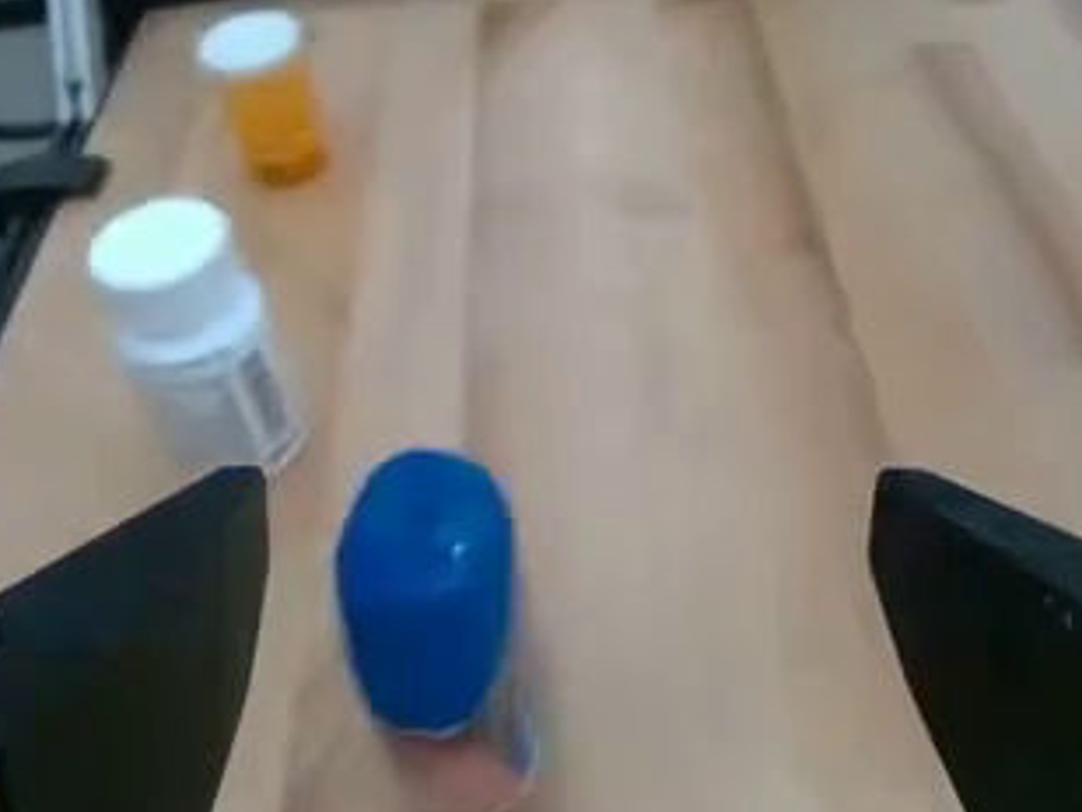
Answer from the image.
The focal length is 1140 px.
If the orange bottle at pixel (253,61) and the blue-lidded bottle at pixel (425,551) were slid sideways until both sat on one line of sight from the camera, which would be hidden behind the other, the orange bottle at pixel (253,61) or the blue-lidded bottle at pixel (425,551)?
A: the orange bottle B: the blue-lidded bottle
A
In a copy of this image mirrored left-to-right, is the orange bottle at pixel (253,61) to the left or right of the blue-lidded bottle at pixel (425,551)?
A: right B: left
A
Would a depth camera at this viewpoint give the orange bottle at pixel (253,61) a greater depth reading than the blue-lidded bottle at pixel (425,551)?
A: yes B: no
A
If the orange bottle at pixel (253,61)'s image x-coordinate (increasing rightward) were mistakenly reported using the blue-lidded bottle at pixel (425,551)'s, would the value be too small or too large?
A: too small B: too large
B
